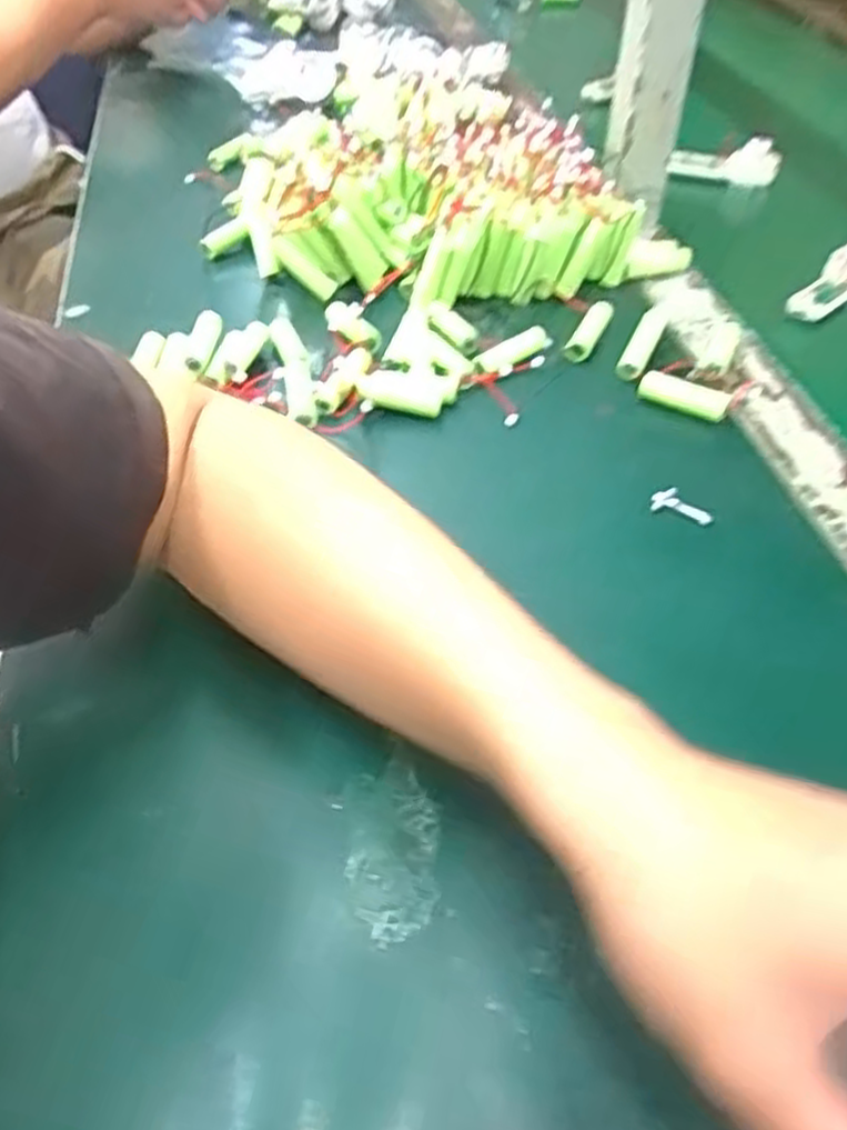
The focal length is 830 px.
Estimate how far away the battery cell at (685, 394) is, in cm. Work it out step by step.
Endpoints: (639, 382), (729, 410)
Actual size ~ 5.5 cm
Size in pixels = sqrt((729 - 639)**2 + (410 - 382)**2) = 94 px
Distance from the camera = focal length * actual size / size in pixels = 830 * 5.5 / 94 = 48.6 cm
